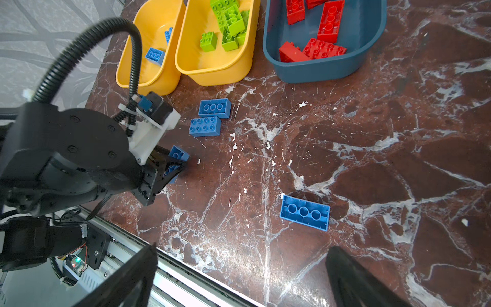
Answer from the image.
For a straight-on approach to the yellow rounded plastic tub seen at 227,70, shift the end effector 17 mm to the left and 73 mm up.
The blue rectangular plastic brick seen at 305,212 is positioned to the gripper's right.
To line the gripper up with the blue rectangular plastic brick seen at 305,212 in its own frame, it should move 100 mm to the right and 97 mm down.
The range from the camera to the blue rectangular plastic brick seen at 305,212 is 252 mm.
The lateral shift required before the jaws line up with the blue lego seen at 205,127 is 64 mm to the left.
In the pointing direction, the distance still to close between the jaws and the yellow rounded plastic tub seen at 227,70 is 294 mm.
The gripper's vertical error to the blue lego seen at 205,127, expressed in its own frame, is 24 mm down.
